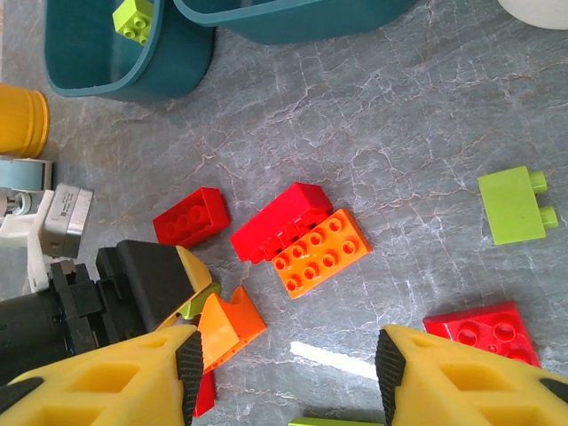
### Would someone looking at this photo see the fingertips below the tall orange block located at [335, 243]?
Yes.

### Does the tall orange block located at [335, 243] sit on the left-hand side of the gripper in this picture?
No

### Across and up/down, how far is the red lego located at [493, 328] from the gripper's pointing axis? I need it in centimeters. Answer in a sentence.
The in-plane displacement from the gripper axis to the red lego located at [493, 328] amounts to 9.6 centimeters right and 4.8 centimeters down.

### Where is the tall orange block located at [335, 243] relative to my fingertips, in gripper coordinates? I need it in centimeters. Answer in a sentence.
Using the gripper's own axes, the move from the fingertips to the tall orange block located at [335, 243] is 2.9 centimeters right, 4.0 centimeters down and 11.6 centimeters forward.

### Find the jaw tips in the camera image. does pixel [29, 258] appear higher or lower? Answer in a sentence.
In the camera image, pixel [29, 258] appears higher than the jaw tips.

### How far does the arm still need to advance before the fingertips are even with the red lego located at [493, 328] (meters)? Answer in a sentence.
For the fingertips to be even with the red lego located at [493, 328], the arm must advance 0.052 meters.

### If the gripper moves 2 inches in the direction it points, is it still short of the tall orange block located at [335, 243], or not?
Yes

